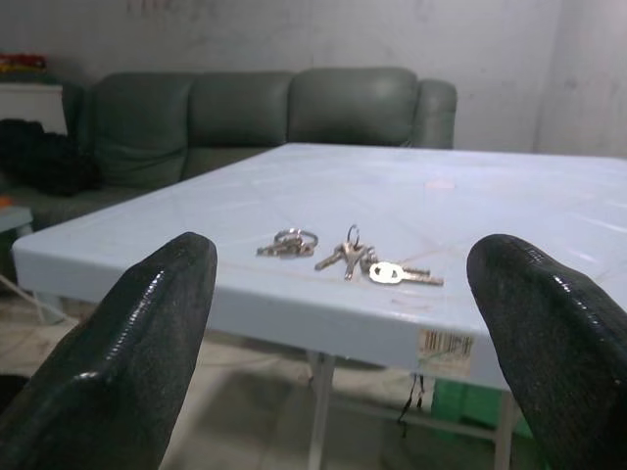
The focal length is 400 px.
depth reading for point x=293, y=233:
395 millimeters
depth reading for point x=59, y=243:
360 millimeters
depth reading for point x=447, y=346:
251 millimeters
